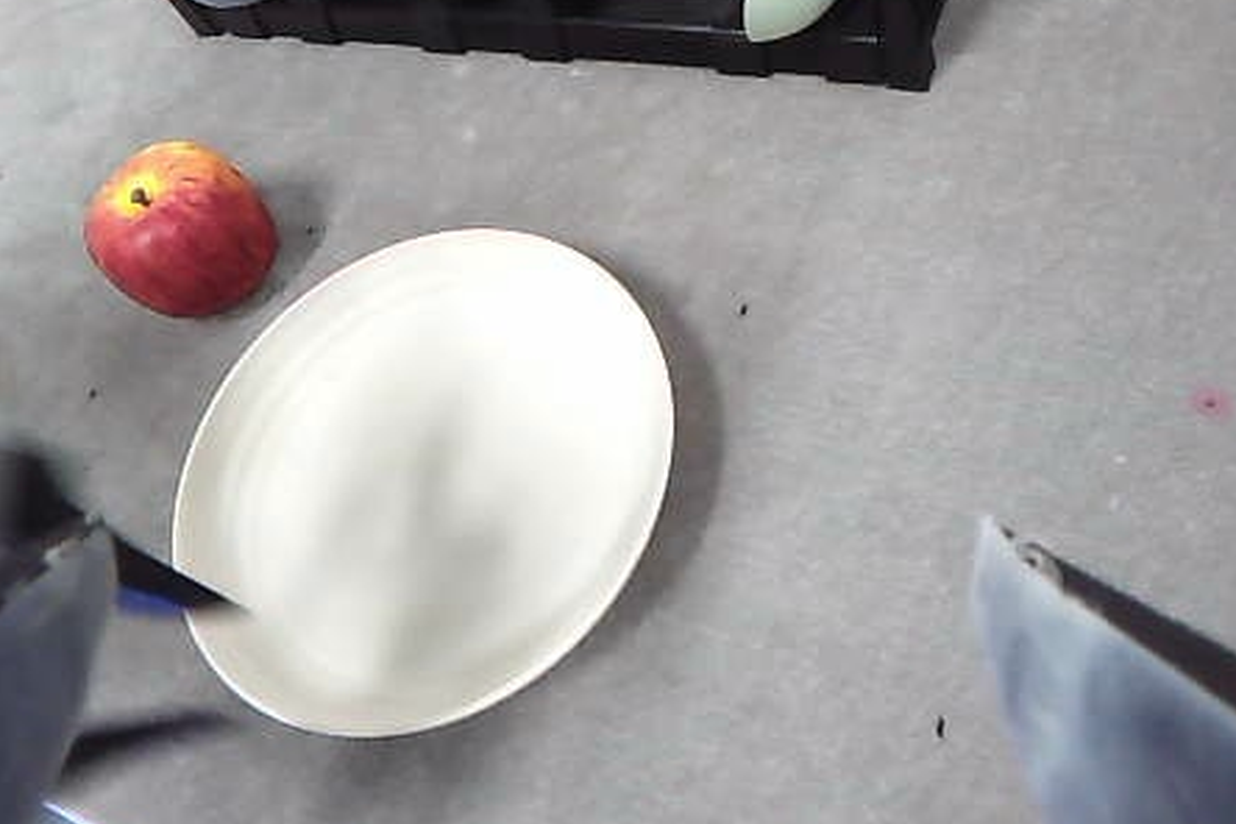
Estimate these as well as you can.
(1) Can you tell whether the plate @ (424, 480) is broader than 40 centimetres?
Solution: No
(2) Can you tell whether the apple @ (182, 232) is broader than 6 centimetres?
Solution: Yes
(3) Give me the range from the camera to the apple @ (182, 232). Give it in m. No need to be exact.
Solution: 0.52 metres
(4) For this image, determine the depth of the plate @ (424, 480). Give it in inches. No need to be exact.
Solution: 19 inches
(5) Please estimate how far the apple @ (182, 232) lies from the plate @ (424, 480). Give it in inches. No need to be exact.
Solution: 6 inches
